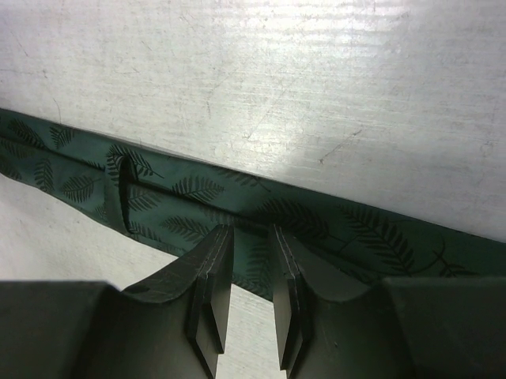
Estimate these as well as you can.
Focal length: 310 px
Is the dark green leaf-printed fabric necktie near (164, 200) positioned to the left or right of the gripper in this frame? left
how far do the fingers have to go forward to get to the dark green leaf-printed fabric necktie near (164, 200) ~2.2 cm
